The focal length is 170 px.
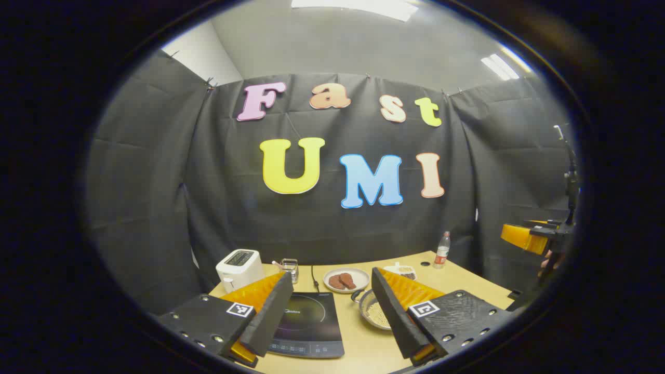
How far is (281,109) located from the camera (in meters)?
0.77

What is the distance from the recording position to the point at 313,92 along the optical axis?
79.5 cm

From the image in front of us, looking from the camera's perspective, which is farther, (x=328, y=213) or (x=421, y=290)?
(x=328, y=213)

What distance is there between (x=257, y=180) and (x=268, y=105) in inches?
18.58

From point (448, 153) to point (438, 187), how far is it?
0.28m

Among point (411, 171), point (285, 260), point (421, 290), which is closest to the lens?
point (421, 290)

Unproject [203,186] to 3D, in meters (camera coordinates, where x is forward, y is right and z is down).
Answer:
(0.688, -0.676, -0.023)

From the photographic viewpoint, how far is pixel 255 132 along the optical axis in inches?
29.64

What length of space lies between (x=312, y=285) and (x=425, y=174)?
896mm

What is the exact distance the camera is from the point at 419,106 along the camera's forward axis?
2.884 ft

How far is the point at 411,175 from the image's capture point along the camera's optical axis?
2.801ft

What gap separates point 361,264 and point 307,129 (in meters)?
0.85

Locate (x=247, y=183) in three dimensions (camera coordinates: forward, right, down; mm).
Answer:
(744, -419, -39)

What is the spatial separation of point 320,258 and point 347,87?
3.636ft

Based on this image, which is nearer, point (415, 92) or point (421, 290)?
point (421, 290)

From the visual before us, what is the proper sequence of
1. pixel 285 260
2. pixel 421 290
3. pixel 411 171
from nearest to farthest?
pixel 421 290 → pixel 285 260 → pixel 411 171

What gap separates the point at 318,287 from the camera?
57.5 cm

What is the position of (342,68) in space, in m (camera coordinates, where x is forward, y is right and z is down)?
(0.955, 0.083, -1.063)

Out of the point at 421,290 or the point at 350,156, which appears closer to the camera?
the point at 421,290

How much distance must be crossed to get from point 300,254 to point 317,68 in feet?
4.75

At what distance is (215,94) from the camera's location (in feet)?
2.36

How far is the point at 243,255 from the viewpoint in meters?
0.52

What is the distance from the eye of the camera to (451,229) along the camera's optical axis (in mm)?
872
